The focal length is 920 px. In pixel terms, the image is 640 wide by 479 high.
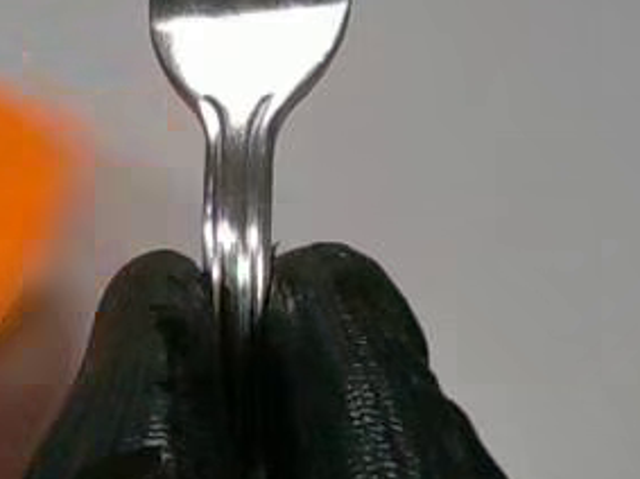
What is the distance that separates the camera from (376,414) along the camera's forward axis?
69 millimetres

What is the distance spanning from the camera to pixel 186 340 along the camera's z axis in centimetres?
7.7

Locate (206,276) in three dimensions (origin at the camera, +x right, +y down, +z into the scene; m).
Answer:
(-0.012, 0.004, 0.096)

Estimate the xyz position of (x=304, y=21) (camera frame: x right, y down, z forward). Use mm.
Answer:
(-2, -26, 112)

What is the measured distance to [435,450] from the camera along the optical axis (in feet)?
0.217

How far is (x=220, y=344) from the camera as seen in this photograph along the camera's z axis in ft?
0.303

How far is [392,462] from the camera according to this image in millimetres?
65

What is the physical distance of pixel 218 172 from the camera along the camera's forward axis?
0.106 m

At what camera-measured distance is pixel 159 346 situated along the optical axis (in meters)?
0.074

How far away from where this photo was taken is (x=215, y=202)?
10.4 centimetres

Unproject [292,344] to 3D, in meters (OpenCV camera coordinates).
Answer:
(-0.003, 0.009, 0.080)

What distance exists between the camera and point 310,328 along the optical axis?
0.080 meters
